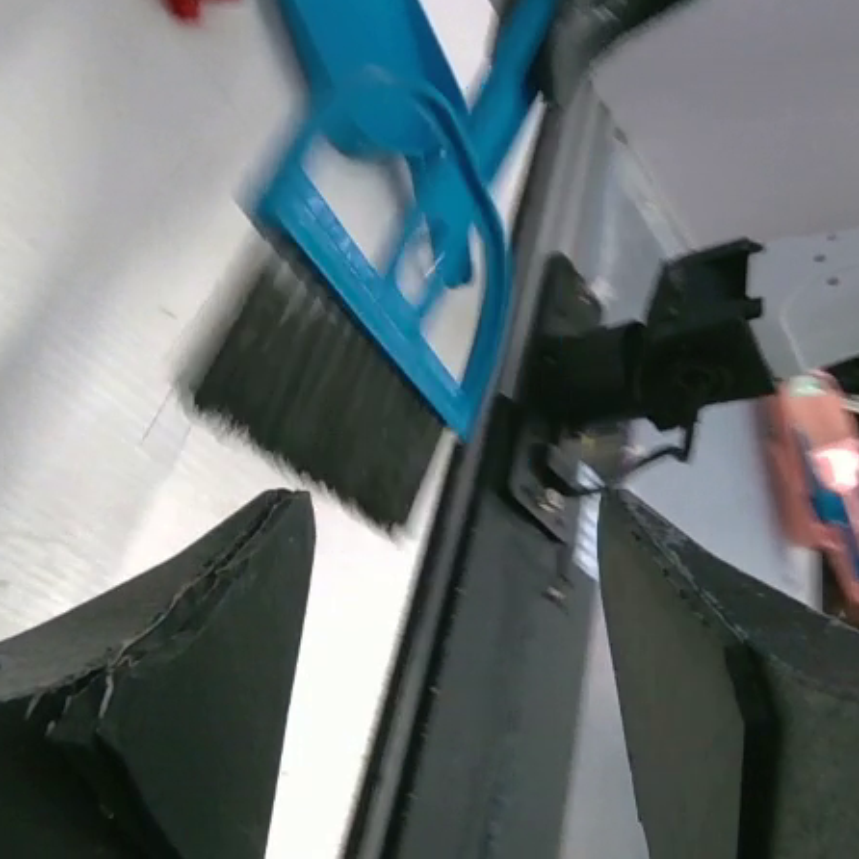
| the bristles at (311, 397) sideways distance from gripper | Left by 2.7cm. |
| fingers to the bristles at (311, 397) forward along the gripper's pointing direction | 1.1cm. |
